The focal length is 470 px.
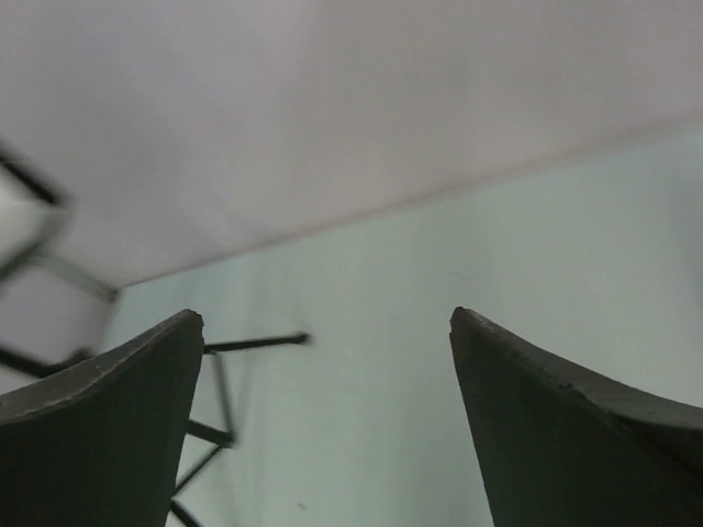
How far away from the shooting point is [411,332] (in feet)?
2.022

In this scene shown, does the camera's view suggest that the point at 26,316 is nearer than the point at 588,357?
No

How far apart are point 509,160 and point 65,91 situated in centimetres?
60.6

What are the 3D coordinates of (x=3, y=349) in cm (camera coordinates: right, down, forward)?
(-32.3, 8.0, 41.9)

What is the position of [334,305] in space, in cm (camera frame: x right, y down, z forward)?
(-2.6, 6.2, 69.6)

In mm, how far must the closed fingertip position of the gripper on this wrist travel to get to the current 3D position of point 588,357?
449

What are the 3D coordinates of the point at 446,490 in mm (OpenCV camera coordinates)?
(101, 241, 504)

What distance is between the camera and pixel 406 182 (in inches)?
28.16

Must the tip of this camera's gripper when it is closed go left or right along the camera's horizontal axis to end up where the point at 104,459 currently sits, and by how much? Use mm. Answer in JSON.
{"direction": "left", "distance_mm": 37}

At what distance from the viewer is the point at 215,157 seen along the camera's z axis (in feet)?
2.227

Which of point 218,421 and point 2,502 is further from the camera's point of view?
point 218,421

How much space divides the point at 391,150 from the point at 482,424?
22.82 inches

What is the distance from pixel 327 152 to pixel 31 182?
43.7 centimetres

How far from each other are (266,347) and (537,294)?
389mm

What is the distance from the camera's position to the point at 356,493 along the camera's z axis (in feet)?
1.784

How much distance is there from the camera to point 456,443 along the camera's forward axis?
1.717 ft

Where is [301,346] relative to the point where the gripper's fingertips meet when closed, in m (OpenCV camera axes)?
(-0.065, 0.103, 0.536)

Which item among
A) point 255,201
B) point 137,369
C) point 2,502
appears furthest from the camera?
point 255,201

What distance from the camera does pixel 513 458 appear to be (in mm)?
103

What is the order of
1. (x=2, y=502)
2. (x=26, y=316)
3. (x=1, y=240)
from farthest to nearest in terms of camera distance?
(x=26, y=316)
(x=1, y=240)
(x=2, y=502)

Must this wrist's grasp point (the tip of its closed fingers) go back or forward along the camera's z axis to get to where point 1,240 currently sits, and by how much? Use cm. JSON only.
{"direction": "forward", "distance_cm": 11.6}

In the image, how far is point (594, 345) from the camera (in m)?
0.511

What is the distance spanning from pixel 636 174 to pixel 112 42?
0.645 meters

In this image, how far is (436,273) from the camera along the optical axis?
64.4 cm

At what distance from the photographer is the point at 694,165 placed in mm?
561

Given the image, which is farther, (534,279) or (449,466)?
(534,279)

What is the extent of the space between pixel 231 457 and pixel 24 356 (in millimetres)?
312
